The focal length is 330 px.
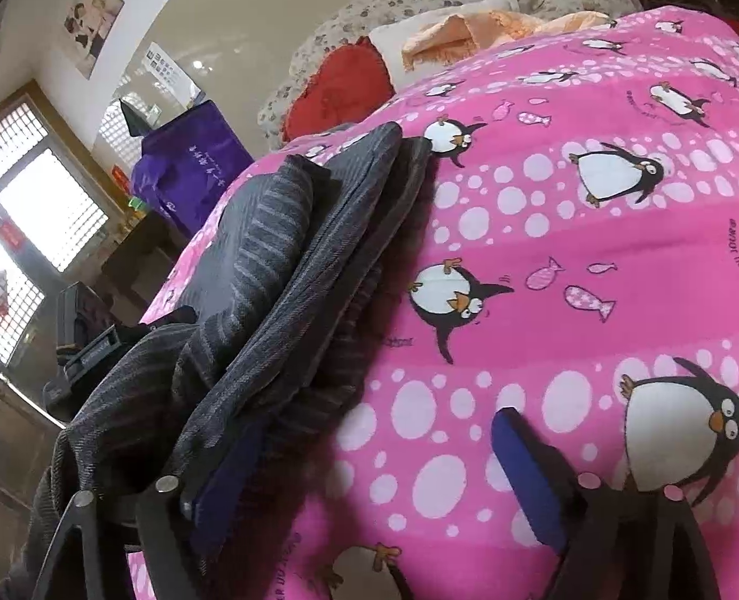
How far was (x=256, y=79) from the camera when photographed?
1160 mm

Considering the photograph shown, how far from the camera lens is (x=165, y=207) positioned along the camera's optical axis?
721mm

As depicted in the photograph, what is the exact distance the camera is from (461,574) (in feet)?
0.24

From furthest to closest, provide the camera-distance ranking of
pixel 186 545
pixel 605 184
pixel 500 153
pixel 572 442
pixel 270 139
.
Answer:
pixel 270 139
pixel 500 153
pixel 605 184
pixel 572 442
pixel 186 545

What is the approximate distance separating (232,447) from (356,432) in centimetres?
5.8

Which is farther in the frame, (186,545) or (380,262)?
(380,262)

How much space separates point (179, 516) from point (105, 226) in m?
2.83

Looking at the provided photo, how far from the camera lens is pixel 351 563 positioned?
0.300 feet

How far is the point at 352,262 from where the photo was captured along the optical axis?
15.8 cm

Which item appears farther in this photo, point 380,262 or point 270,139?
point 270,139

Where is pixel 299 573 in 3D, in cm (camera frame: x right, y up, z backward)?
(-2.9, -10.8, -9.5)

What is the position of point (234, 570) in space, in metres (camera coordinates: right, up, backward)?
(-0.063, -0.123, -0.103)

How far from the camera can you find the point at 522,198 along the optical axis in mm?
160

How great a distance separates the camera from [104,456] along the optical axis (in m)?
0.08

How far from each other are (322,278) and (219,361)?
0.181ft

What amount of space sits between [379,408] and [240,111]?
1645 millimetres

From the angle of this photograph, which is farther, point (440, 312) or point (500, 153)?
point (500, 153)

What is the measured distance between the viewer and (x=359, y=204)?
16.1 centimetres

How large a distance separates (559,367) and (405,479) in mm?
69

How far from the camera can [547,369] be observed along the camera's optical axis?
105 mm

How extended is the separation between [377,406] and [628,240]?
5.32 inches

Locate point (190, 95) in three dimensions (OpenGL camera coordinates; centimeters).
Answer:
(-93.0, 109.8, -129.4)

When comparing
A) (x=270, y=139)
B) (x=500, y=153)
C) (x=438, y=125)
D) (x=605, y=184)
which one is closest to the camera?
(x=605, y=184)
